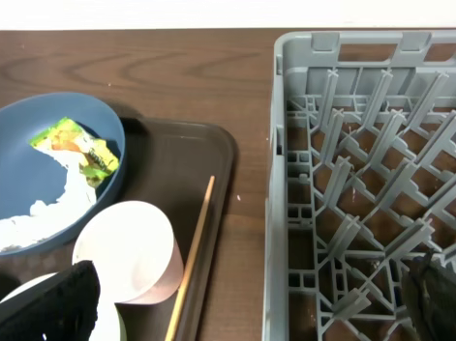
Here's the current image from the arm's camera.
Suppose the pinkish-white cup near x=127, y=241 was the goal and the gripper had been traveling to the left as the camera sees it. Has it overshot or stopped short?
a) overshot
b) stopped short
b) stopped short
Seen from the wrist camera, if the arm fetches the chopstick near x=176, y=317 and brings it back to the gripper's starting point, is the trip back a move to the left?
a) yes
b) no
b) no
